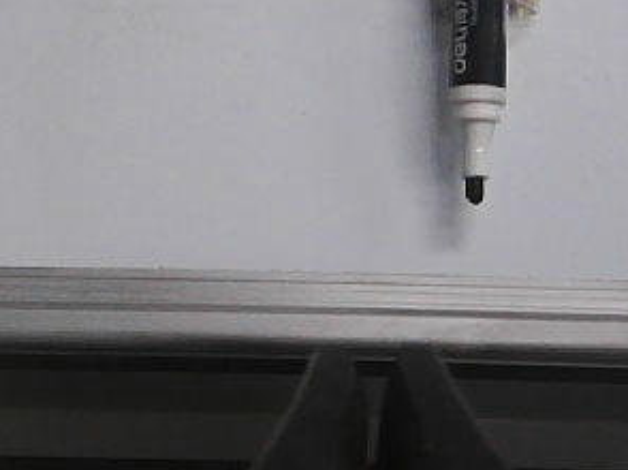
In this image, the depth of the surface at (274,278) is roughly 0.28 metres.
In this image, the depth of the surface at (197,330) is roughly 0.28 metres.
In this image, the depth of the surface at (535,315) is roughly 0.28 metres.
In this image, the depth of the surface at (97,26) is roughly 0.29 metres.
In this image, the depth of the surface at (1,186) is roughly 0.29 metres.
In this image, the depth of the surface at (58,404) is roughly 0.29 metres.
